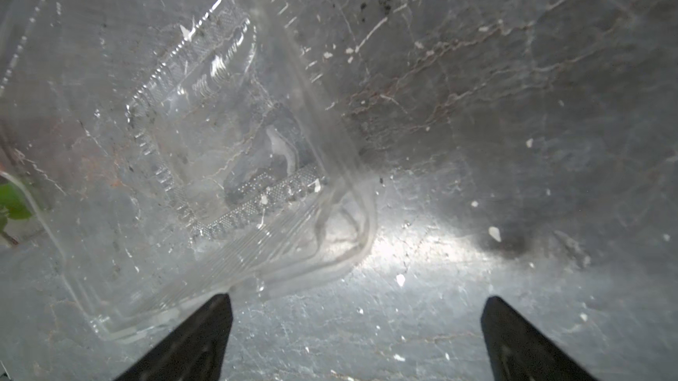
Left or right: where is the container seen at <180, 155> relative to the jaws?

left

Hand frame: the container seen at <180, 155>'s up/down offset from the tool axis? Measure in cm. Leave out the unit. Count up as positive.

1.6

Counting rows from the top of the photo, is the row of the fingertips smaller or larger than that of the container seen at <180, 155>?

larger

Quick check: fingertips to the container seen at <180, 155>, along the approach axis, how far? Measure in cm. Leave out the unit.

8.5

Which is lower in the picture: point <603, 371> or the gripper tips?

point <603, 371>

